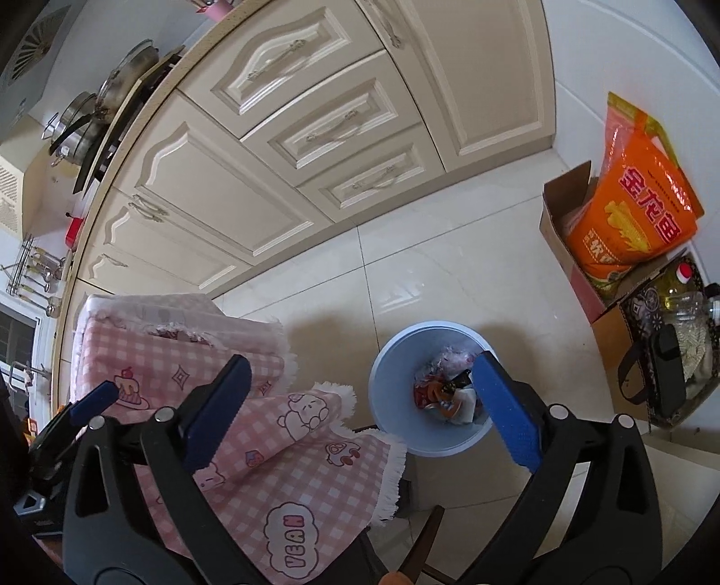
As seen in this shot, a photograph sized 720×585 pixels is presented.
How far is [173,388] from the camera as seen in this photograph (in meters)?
0.260

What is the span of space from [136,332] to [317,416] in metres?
0.262

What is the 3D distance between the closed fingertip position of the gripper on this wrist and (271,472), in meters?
0.240

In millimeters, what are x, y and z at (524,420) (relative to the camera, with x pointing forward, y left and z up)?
(68, -50, -45)

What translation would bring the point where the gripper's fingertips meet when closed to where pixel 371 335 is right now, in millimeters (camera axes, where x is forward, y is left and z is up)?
(703, -28, -137)

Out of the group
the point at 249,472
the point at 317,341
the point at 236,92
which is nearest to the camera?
the point at 249,472

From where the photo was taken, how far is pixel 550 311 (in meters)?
0.604

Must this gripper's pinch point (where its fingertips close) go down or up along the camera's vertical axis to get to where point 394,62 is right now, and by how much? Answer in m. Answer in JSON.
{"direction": "up", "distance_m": 0.502}

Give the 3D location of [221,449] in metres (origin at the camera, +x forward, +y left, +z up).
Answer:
(0.218, 0.144, -0.176)

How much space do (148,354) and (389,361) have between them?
0.423m

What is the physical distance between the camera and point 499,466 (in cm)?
52.2

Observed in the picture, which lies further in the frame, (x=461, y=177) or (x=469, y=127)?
(x=461, y=177)

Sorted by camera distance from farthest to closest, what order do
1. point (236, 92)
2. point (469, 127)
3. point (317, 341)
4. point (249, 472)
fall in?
1. point (317, 341)
2. point (469, 127)
3. point (236, 92)
4. point (249, 472)

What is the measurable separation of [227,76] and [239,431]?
63.3 cm

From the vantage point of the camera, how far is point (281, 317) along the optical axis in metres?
1.038

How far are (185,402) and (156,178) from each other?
0.808 metres

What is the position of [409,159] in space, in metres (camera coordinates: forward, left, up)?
(0.734, -0.136, 0.334)

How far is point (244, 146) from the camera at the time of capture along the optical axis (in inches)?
23.58

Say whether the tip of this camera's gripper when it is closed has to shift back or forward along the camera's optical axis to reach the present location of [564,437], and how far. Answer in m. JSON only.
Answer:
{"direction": "back", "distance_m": 0.077}

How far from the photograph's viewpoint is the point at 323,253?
41.07 inches

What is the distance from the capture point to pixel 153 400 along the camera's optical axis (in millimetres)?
231

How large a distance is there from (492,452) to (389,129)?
865mm

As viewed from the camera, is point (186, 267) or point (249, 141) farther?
point (186, 267)

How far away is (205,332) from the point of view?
13.30 inches

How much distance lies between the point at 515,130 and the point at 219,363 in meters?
0.909

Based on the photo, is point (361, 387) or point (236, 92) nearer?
point (236, 92)

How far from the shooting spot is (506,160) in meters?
0.779
